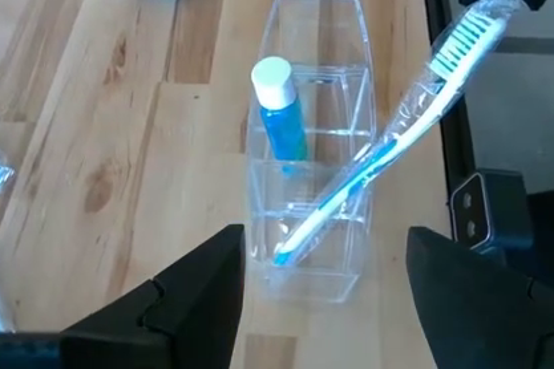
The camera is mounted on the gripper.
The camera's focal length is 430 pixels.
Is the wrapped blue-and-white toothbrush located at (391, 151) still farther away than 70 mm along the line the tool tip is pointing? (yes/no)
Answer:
yes
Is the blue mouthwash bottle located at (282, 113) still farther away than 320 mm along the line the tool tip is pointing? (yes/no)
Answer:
no
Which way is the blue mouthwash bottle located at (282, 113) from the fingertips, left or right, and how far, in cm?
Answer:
Probably 1.2 cm to the left.
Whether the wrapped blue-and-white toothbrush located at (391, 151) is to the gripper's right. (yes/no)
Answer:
yes
